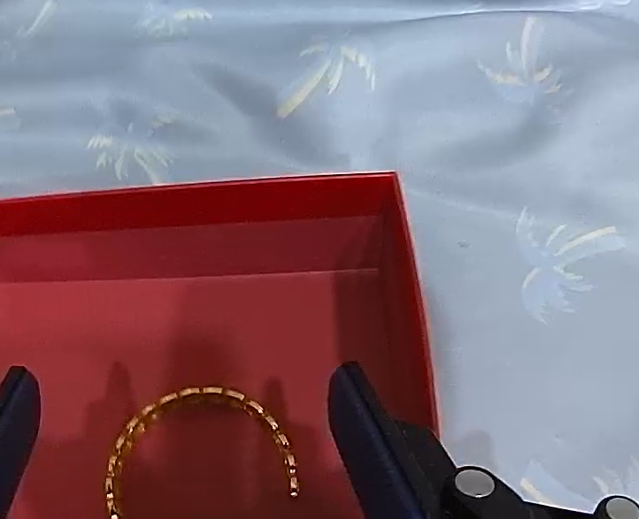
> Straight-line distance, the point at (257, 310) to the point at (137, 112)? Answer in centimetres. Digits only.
10.5
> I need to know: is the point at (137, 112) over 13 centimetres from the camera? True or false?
true
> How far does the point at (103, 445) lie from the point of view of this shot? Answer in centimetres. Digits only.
16.0
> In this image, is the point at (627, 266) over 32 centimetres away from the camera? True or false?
false
